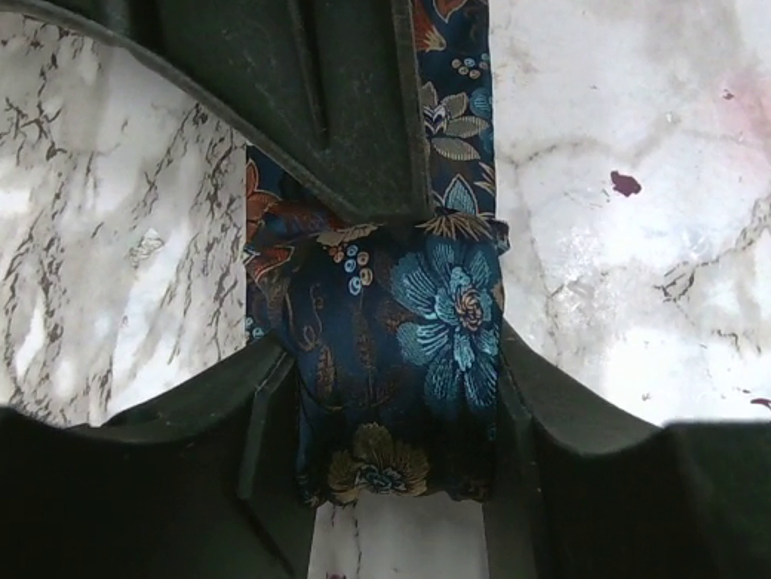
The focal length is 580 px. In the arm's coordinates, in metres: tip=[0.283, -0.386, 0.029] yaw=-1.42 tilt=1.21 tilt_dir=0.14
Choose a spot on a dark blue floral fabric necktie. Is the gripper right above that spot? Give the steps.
Dark blue floral fabric necktie: at (386, 312)
Spot straight below the gripper: (400, 317)
Error right in the picture ≈ -0.002 m
Error up in the picture ≈ -0.010 m
Picture right, in the arm's axes = (cos(yaw), sin(yaw)) = (cos(-1.42), sin(-1.42)) = (0.150, -0.989)
Picture up, in the arm's axes = (-sin(yaw), cos(yaw)) = (0.989, 0.150)
Move = error right × picture right + error up × picture up = -0.002 × (0.150, -0.989) + (-0.010) × (0.989, 0.150) = (-0.010, 0.000) m
Goal = tip + move = (0.283, -0.386) + (-0.010, 0.000) = (0.273, -0.386) m
Distance to move = √((-0.010)² + 0.000²) = 0.010 m
Lined up (within 0.02 m)? 0.010 < 0.02, so yes
